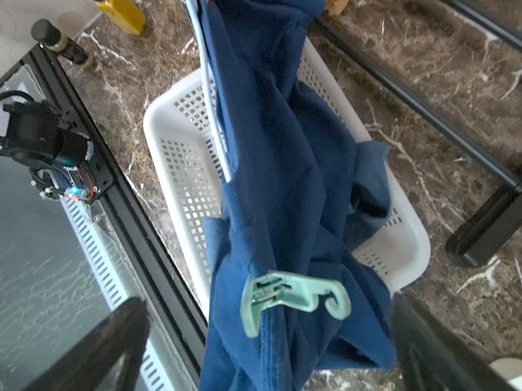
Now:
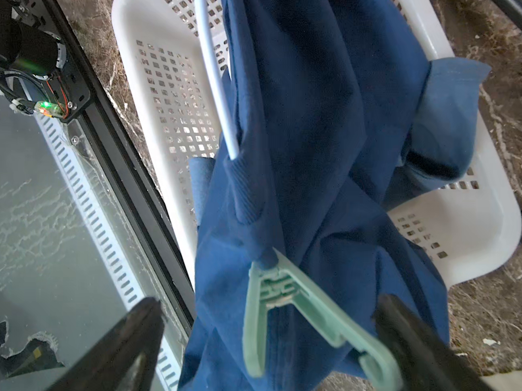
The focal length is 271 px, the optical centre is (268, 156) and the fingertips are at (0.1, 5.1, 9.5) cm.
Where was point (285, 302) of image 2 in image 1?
[275, 303]
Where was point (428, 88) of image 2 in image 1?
[359, 160]
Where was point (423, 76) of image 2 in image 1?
[355, 153]
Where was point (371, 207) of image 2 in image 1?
[334, 240]
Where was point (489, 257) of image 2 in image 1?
[414, 269]
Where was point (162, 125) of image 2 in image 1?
[179, 197]
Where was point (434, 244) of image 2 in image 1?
[383, 266]
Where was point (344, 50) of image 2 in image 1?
[305, 140]
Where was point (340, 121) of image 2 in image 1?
[305, 186]
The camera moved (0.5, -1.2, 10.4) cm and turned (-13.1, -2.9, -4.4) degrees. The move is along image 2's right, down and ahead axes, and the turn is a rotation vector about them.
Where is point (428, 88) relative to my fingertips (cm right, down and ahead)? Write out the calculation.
Match in image 1: (359, 160)
Lens distortion: small
Without the rotation = (359, 160) rotated by (13.1, 2.9, 4.4) degrees = (378, 105)
Parallax in x = 378 - 428 = -50 px
Pixels from centre = 378 - 268 = 110 px
Depth = (focal length · move right - pixels from centre · move ahead) / parallax = (271 · 0.5 - 110 · 10.4) / (-50) = (135.5 - 1144) / (-50) = -1008.5 / (-50) = 20.2 cm
Right of the camera ≈ 11.9 cm
Down from the camera ≈ -4.7 cm
Offset = (right, down, depth) - fingertips = (11.9, -4.7, 20.2) - (0.1, 5.1, 9.5) = (11.8, -9.8, 10.7) cm
Would closing now pinch that exact spot? no
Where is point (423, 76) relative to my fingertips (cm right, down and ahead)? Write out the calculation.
Match in image 1: (355, 153)
Lens distortion: small
Without the rotation = (355, 153) rotated by (13.1, 2.9, 4.4) degrees = (375, 97)
Parallax in x = 375 - 423 = -48 px
Pixels from centre = 375 - 268 = 107 px
Depth = (focal length · move right - pixels from centre · move ahead) / parallax = (271 · 0.5 - 107 · 10.4) / (-48) = (135.5 - 1112.8) / (-48) = -977.3 / (-48) = 20.4 cm
Right of the camera ≈ 11.7 cm
Down from the camera ≈ -5.6 cm
Offset = (right, down, depth) - fingertips = (11.7, -5.6, 20.4) - (0.1, 5.1, 9.5) = (11.6, -10.7, 10.9) cm
Would closing now pinch that exact spot? no
